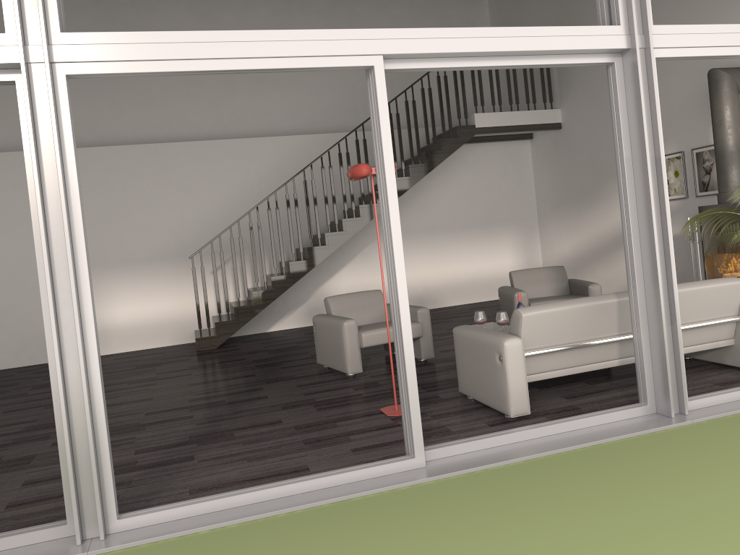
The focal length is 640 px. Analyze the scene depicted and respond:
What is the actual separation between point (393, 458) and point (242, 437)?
54.9 inches

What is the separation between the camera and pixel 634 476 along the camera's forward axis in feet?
10.0

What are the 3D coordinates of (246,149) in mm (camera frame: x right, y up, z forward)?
(-1891, 1577, 9829)

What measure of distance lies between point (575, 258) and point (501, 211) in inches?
59.7

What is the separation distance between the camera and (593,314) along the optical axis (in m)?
4.29

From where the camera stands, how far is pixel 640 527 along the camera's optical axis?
257 cm

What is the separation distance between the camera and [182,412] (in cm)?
530

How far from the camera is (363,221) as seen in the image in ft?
30.5

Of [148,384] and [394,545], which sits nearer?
[394,545]

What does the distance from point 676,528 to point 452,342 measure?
4705 mm

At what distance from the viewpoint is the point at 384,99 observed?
11.1ft

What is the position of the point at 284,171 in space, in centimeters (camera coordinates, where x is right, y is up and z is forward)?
(-133, 126, 998)

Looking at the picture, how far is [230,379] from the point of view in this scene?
6.45 m

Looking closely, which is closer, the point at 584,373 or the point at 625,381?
the point at 625,381

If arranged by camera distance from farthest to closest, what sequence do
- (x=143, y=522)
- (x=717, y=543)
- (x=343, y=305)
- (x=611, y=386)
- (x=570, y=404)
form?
(x=343, y=305)
(x=611, y=386)
(x=570, y=404)
(x=143, y=522)
(x=717, y=543)

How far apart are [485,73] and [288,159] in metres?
4.44

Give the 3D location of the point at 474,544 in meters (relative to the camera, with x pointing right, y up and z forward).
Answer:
(0.42, -1.17, 2.57)

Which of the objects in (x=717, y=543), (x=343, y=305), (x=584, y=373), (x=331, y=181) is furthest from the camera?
(x=331, y=181)

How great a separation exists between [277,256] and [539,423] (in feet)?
21.3

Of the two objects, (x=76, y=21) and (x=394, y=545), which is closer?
(x=394, y=545)

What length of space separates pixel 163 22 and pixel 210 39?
8243 millimetres

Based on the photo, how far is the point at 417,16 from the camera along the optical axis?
1168 centimetres

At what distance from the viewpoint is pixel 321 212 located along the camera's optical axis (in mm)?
10139
